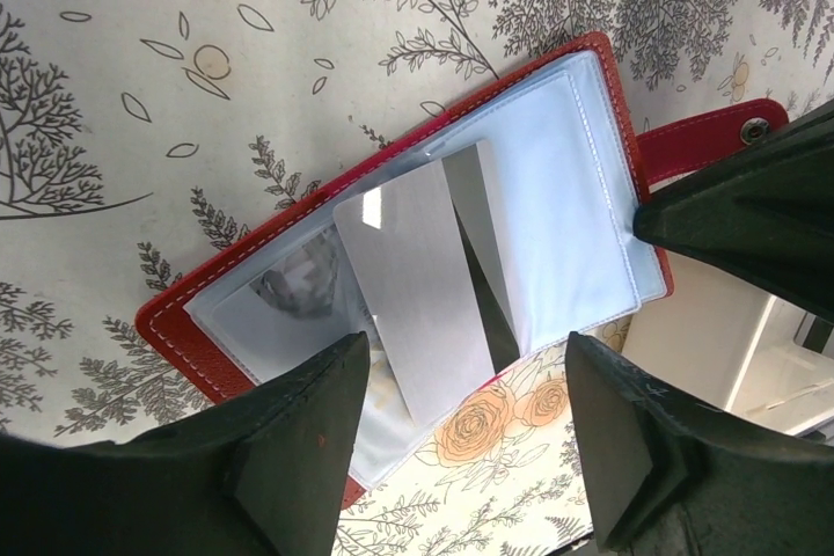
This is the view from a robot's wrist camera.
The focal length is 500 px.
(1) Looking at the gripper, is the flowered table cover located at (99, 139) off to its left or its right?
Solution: left
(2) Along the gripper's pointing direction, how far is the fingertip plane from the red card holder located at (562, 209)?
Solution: 4.7 cm
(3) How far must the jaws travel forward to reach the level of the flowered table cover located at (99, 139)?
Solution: 1.1 cm
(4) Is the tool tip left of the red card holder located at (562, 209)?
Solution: yes
